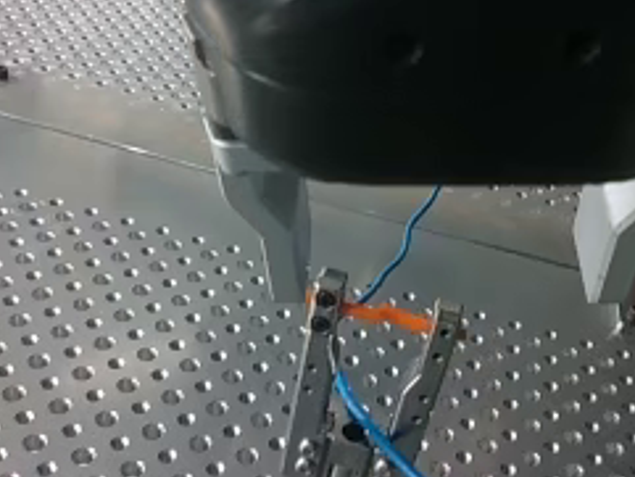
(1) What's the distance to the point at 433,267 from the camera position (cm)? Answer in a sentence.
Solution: From the lens, the point at 433,267 is about 45.8 cm away.
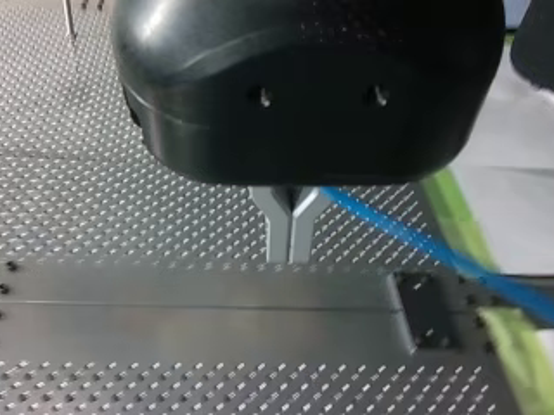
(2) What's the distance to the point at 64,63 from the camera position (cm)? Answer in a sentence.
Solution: From the lens, the point at 64,63 is about 83.9 cm away.
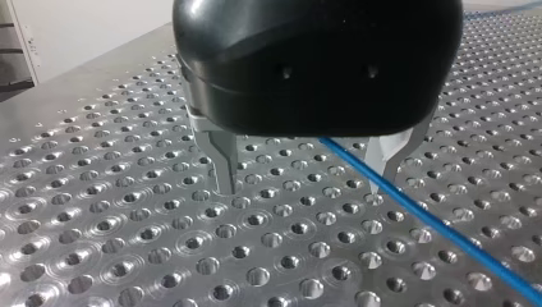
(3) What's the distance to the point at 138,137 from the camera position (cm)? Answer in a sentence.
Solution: From the lens, the point at 138,137 is about 23.2 cm away.
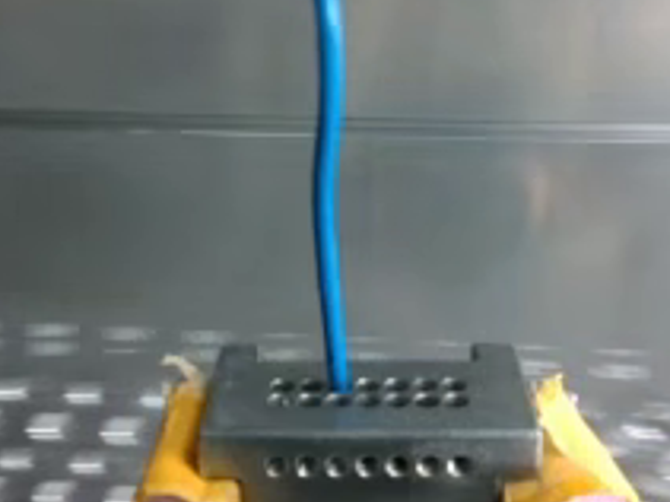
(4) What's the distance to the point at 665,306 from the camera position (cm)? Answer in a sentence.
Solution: From the lens, the point at 665,306 is about 21.5 cm away.
